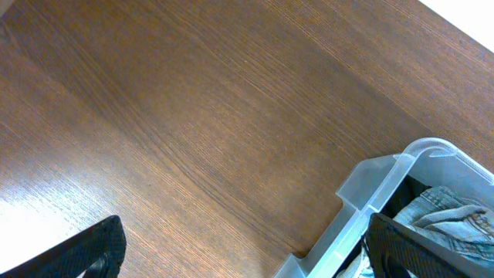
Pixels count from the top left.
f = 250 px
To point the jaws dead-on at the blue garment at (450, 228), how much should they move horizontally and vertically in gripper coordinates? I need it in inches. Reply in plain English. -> To center the blue garment at (450, 228) on the tool axis, the gripper moves 10.2 inches to the right and 6.6 inches down.
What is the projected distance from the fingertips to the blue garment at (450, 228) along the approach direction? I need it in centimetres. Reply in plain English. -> The forward offset of the blue garment at (450, 228) from the gripper's fingertips along the approach axis is 16.4 centimetres.
